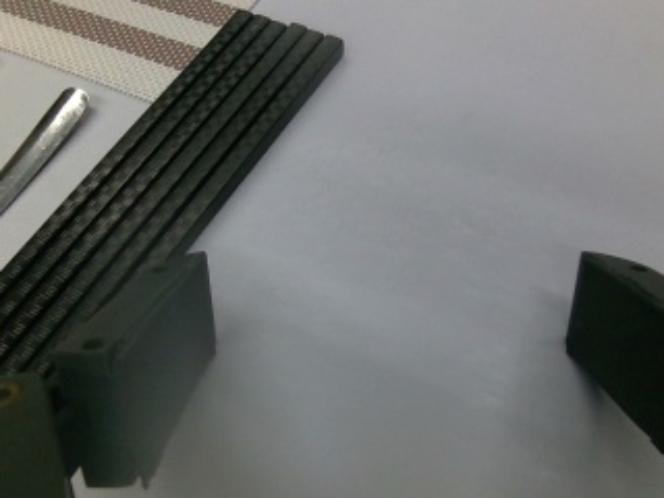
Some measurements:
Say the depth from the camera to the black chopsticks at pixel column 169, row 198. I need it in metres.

Looking through the camera, the black chopsticks at pixel column 169, row 198 is about 0.115 metres away.

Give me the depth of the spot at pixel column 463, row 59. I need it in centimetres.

The estimated depth of the spot at pixel column 463, row 59 from the camera is 14.0 centimetres.

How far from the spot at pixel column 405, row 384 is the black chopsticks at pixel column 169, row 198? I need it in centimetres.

Going straight from the black chopsticks at pixel column 169, row 198 to the spot at pixel column 405, row 384 covers 7.3 centimetres.

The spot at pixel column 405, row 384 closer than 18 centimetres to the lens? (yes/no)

Yes

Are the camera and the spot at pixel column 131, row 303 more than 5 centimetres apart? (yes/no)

Yes

